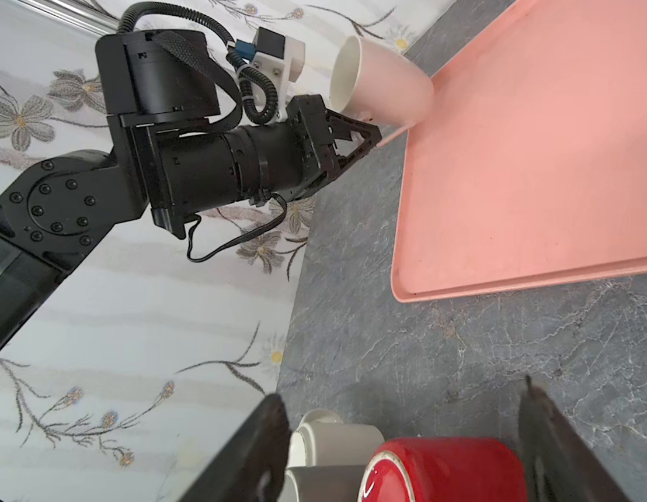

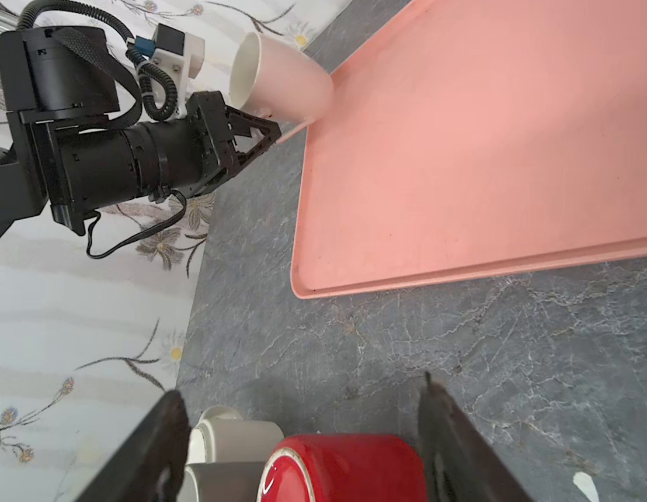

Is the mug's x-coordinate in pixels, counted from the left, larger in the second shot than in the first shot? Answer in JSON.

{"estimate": "no"}

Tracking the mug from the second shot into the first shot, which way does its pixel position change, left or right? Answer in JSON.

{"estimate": "right"}

